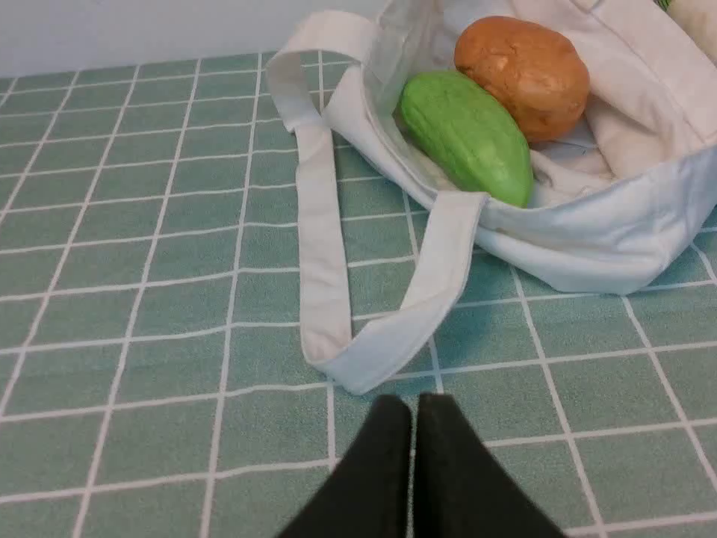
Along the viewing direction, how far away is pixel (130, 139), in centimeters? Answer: 45.3 cm
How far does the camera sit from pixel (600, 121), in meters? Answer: 0.396 m
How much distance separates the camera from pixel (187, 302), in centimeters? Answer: 33.8 cm
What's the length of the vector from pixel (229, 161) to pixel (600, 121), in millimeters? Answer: 226 mm
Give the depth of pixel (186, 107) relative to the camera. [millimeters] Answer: 479 mm
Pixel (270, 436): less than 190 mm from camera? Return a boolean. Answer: false
